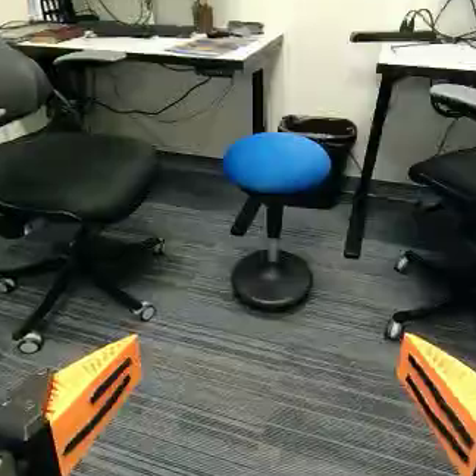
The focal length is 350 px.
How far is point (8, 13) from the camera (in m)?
1.560
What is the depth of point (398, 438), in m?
0.979
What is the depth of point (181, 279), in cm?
146.1
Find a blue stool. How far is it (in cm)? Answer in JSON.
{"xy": [273, 165], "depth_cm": 97.6}
